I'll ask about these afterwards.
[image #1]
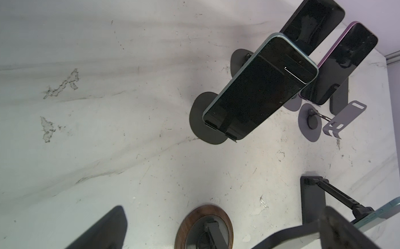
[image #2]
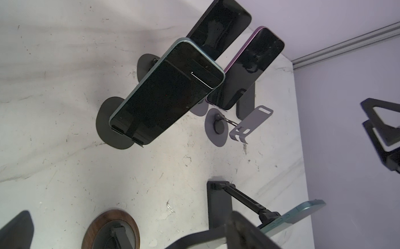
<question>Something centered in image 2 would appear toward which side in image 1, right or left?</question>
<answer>right</answer>
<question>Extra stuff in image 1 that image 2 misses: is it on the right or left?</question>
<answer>left</answer>
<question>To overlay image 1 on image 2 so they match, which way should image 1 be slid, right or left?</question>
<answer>left</answer>
